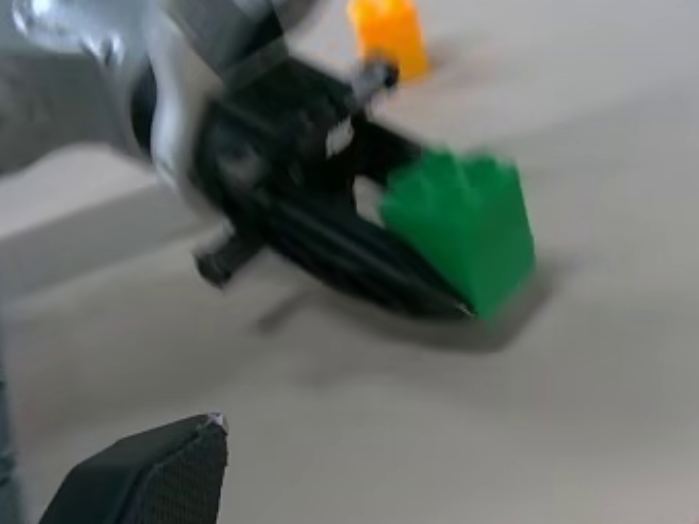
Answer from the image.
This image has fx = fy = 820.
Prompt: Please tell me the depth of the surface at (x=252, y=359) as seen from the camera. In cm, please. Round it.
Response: 28

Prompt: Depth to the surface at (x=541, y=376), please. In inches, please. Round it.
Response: 9

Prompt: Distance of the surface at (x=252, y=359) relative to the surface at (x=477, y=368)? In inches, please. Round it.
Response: 3

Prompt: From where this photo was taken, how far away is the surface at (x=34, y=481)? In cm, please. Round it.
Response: 26

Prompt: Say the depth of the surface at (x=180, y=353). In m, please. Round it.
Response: 0.29

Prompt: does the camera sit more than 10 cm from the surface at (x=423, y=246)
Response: yes

